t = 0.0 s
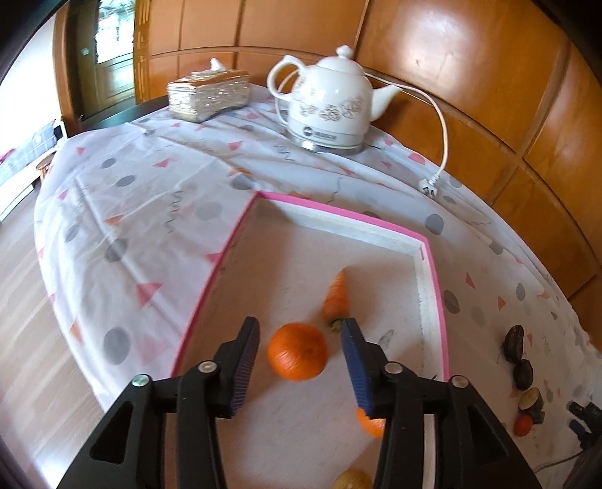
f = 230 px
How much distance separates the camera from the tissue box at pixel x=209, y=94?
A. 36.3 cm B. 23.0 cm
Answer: A
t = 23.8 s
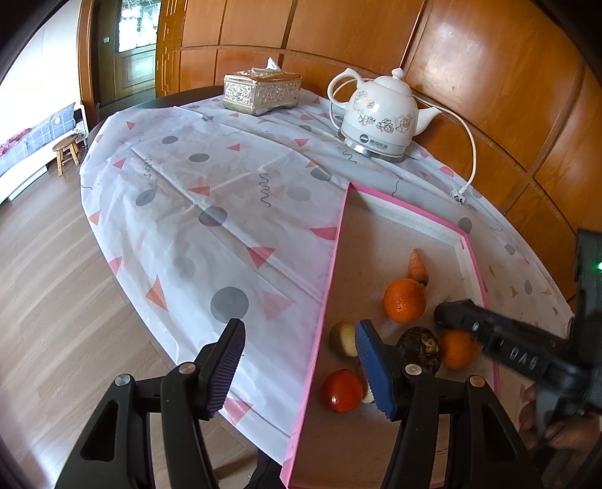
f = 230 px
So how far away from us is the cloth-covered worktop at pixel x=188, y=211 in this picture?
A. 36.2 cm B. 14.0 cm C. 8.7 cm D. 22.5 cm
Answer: D
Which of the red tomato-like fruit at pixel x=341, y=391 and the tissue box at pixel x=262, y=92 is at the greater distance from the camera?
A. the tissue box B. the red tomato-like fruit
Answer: A
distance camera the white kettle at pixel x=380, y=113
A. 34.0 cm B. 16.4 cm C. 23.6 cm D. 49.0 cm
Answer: A
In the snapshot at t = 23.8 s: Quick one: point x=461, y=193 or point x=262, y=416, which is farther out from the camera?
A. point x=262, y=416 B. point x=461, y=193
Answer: B
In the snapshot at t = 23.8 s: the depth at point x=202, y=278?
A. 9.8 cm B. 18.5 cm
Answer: B
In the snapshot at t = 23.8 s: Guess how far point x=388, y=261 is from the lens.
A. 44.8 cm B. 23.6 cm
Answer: B
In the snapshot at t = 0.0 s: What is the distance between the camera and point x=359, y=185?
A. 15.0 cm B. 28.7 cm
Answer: B
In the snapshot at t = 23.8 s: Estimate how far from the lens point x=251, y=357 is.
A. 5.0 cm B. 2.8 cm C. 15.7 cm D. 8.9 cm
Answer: C
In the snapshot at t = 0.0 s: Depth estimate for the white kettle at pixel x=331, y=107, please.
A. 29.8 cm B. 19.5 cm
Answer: A
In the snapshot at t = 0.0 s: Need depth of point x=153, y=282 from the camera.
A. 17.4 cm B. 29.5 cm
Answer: A
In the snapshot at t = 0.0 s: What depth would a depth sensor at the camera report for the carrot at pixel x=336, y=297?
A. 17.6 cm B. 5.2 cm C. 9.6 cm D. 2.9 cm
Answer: A
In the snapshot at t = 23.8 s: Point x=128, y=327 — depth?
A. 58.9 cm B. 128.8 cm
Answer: A
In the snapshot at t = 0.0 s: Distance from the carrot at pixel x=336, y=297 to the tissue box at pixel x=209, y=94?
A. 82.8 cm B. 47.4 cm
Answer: B
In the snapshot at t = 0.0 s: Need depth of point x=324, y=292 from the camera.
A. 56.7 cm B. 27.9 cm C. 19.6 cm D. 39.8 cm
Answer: C
